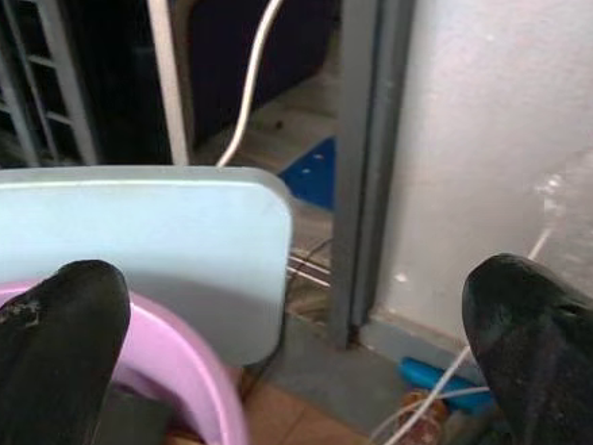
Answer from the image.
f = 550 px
1. What distance is point (x=369, y=208) from the camera at? No need to be exact.
Around 91 centimetres.
2. Quick one: point (x=535, y=2) or point (x=65, y=6), which is farther out from the camera?
Probably point (x=65, y=6).
3. Pick the nearer of point (x=446, y=244) and point (x=318, y=338).
Point (x=446, y=244) is the nearer one.
4. Depth check: is point (x=250, y=185) in front of point (x=307, y=313) from the camera's point of view? Return a boolean.
true
5. How far does point (x=250, y=185) sit from point (x=318, y=338)? No need to be exact.
Around 75 centimetres, point to point.
